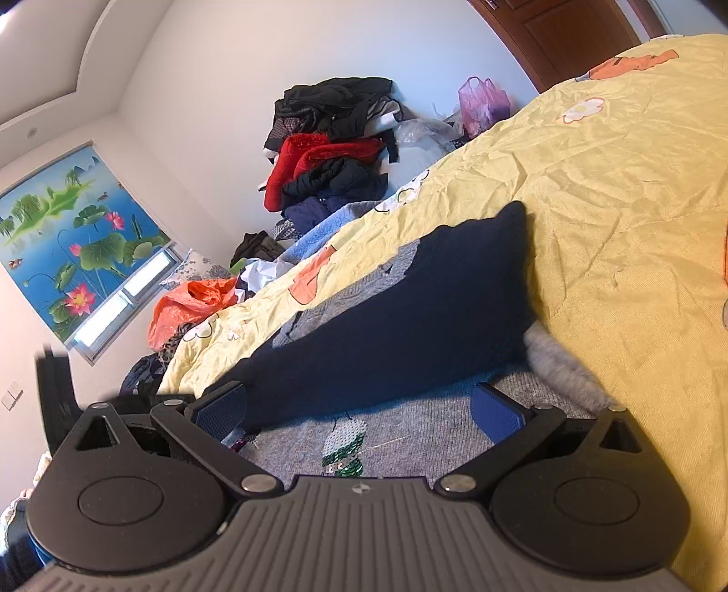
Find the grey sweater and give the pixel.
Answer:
<432, 424>
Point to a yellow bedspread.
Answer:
<614, 205>
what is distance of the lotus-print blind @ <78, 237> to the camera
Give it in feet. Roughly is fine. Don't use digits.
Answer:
six feet
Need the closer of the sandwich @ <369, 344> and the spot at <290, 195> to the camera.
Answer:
not in the image
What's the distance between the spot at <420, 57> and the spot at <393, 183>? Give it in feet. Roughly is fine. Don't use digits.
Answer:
three feet
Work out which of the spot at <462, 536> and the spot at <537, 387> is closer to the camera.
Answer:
the spot at <462, 536>
